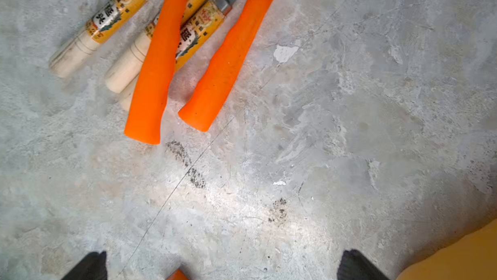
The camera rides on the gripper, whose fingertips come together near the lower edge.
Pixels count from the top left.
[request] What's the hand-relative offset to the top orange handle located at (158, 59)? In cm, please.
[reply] left: 4.9 centimetres, up: 2.4 centimetres, forward: 15.1 centimetres
